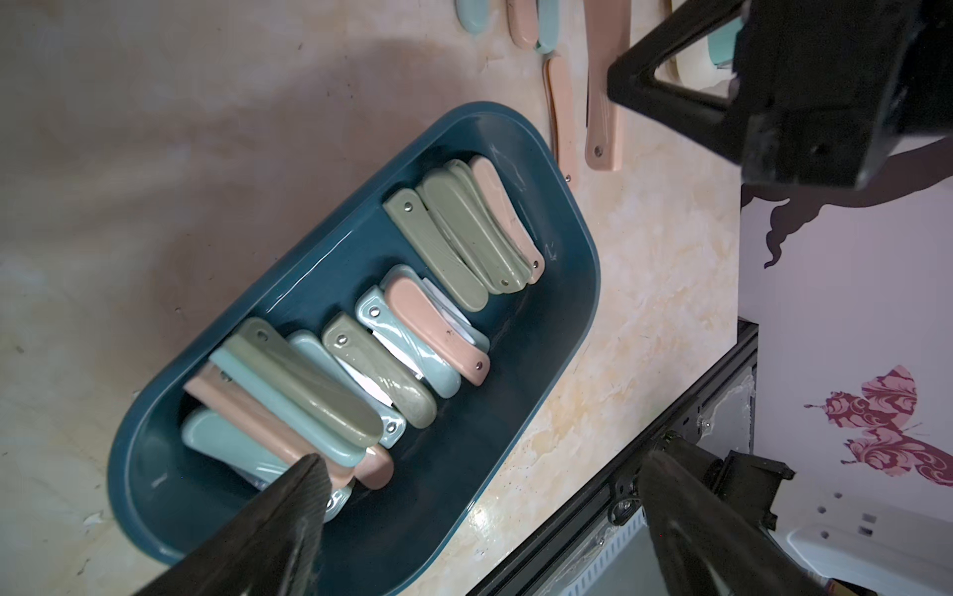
gripper-frame offset to the dark teal storage box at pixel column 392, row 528 (cm): 5 to the left, 13 down and 6 forward
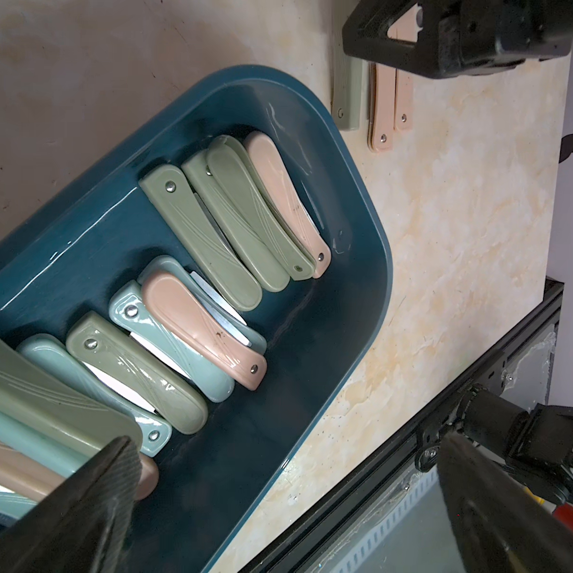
gripper-frame offset to the dark teal storage box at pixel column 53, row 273 (cm): 11 to the left, 2 up and 8 forward
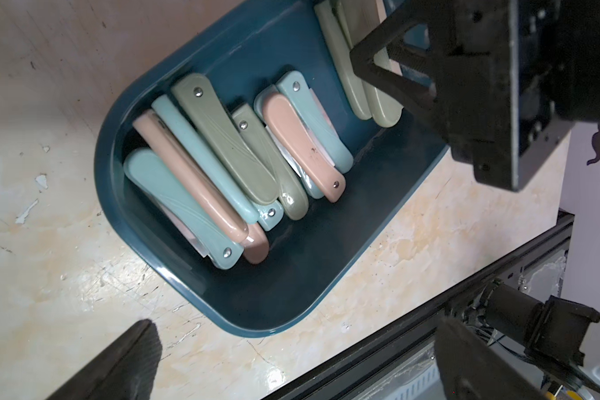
gripper-frame offset to the dark teal storage box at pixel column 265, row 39 (cm): 2 to the left, 7 up and 17 forward
